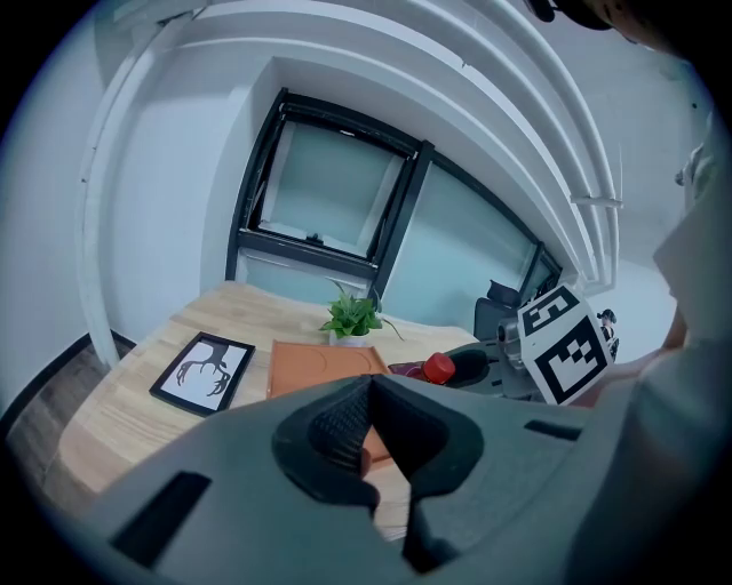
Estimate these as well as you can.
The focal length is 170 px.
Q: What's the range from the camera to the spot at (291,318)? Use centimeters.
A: 56.4 cm
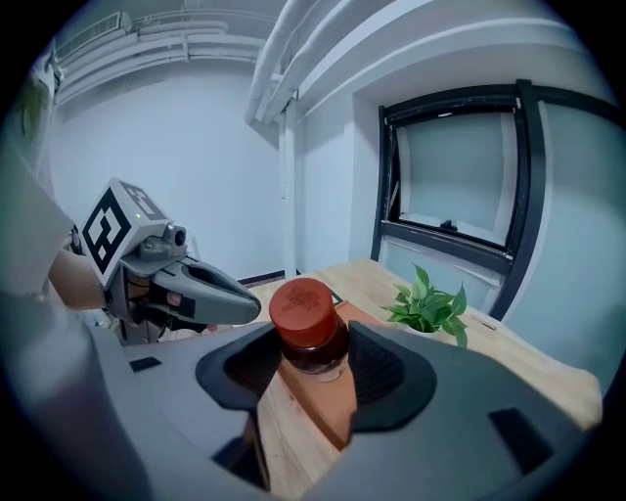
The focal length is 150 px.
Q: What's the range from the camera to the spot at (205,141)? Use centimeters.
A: 116.2 cm
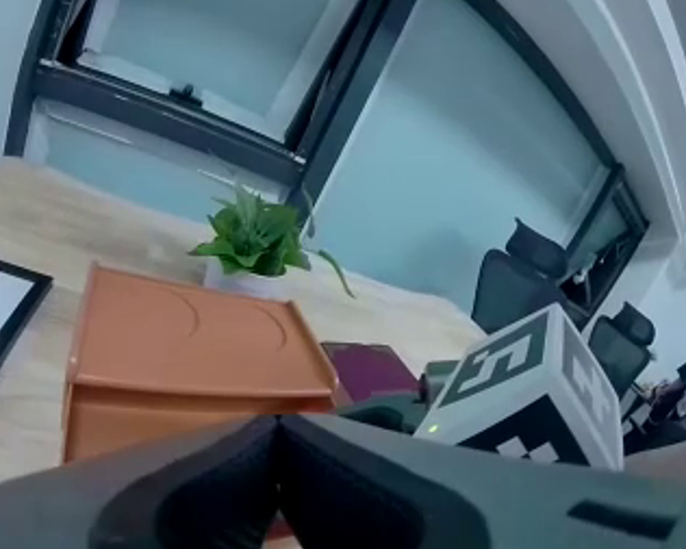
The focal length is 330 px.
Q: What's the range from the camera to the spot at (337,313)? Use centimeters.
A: 64.3 cm
